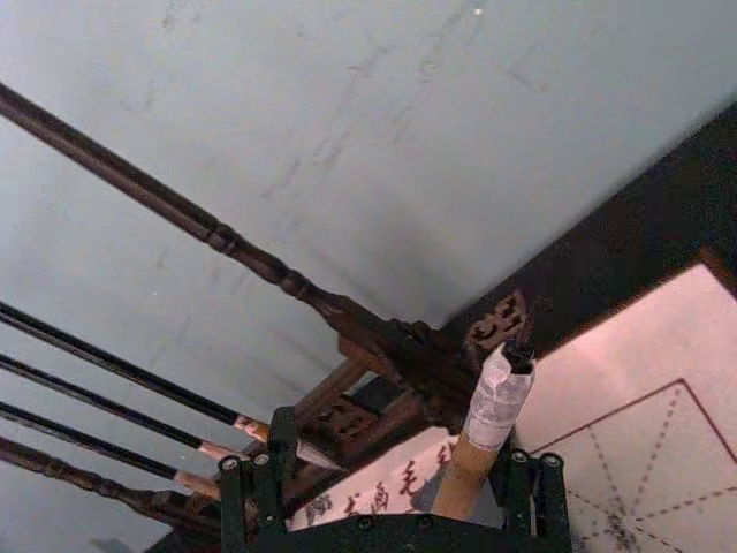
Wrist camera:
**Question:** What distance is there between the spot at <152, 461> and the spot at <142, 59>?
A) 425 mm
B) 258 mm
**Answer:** B

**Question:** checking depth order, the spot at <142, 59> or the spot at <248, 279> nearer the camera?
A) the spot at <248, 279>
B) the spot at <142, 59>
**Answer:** B

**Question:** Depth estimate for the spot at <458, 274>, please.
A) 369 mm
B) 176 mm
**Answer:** A

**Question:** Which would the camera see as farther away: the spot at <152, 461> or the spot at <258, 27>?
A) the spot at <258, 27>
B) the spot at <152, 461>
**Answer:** B

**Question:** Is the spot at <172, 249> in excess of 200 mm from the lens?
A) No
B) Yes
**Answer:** B

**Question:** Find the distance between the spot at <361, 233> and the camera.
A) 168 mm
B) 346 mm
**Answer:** B

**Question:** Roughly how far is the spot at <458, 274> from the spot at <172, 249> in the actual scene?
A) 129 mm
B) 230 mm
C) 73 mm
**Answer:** B

